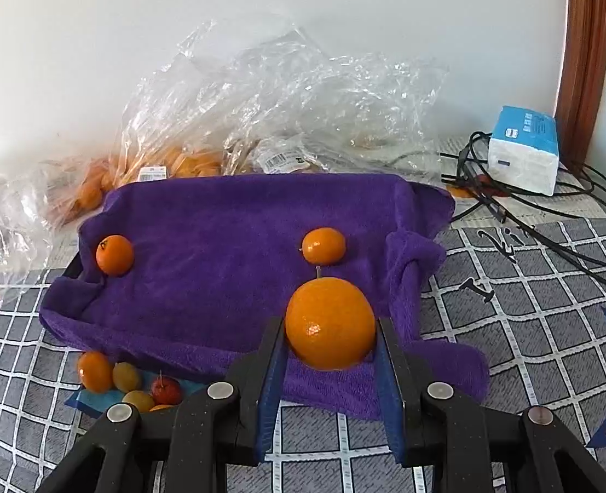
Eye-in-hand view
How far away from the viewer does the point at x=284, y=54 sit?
15.0 inches from the camera.
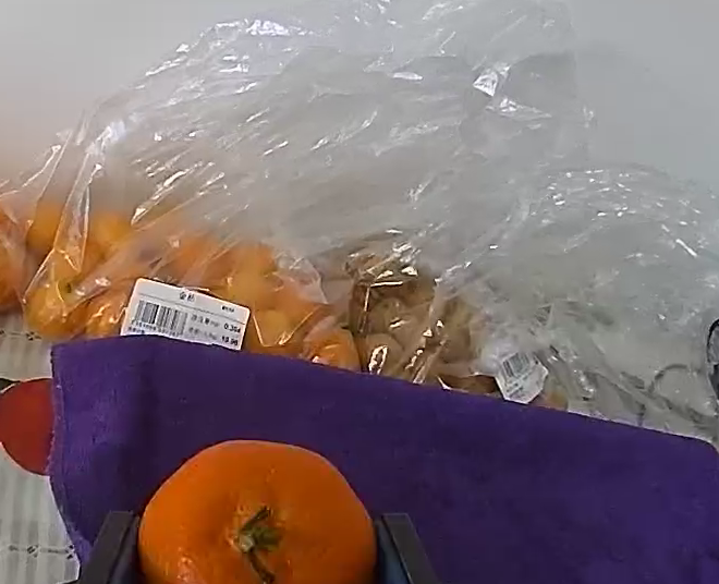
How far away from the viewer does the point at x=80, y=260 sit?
11.7 inches from the camera.
